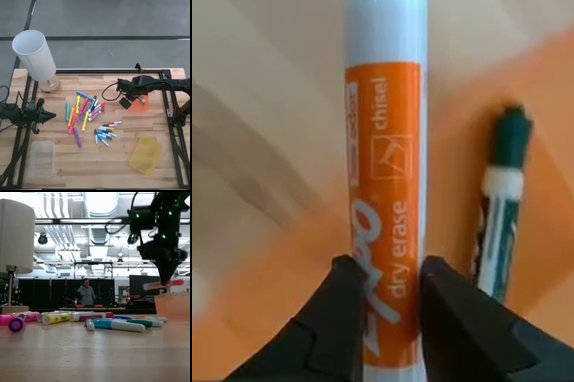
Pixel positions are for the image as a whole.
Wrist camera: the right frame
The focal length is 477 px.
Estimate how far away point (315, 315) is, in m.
0.075
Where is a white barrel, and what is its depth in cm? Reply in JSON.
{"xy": [502, 199], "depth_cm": 20.5}
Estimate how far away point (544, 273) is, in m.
0.234
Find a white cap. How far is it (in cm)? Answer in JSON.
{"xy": [385, 18], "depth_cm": 9.0}
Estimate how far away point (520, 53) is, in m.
0.216
